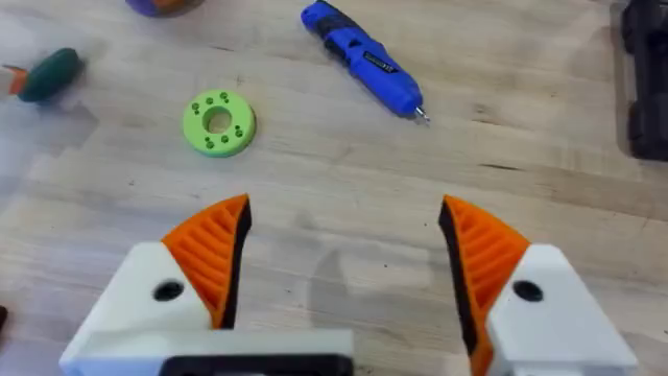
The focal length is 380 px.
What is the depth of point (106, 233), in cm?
47.5
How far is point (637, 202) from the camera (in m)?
0.49
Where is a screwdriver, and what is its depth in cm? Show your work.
Position in the image: (362, 53)
Edge pixels: (356, 76), (385, 48)
Size in the image = sqrt((385 - 356)**2 + (76 - 48)**2) = 40 px
True size ~ 5.3 cm
Depth = focal length * true size / size in the image = 380 * 5.3 / 40 = 50.4 cm
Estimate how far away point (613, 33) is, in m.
0.55
